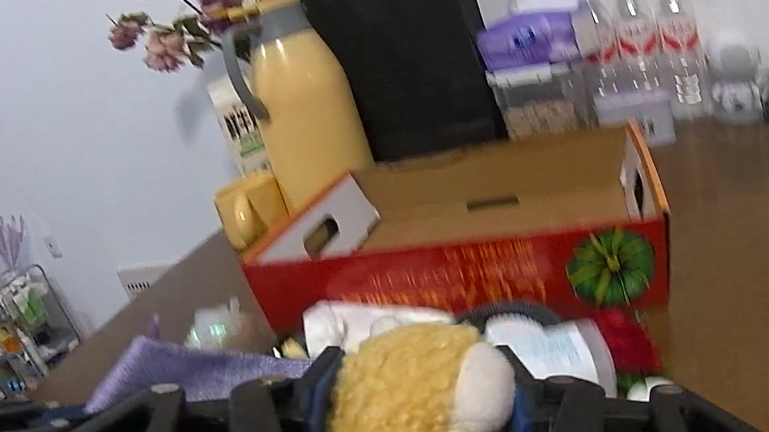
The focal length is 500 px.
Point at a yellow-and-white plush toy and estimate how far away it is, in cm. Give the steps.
Position in the image: (421, 401)
Edges: (329, 417), (512, 402)
Apparent size = sqrt((512 - 329)^2 + (417 - 402)^2) = 184 px
Real size ≈ 3.9 cm
Depth = focal length * real size / apparent size = 500 * 3.9 / 184 = 10.6 cm
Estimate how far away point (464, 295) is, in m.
0.347
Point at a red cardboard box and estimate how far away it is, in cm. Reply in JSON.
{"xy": [548, 199], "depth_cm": 52.2}
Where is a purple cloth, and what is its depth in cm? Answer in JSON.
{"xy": [206, 374], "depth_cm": 19.5}
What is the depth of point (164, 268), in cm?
125.0
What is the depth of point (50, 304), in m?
1.578
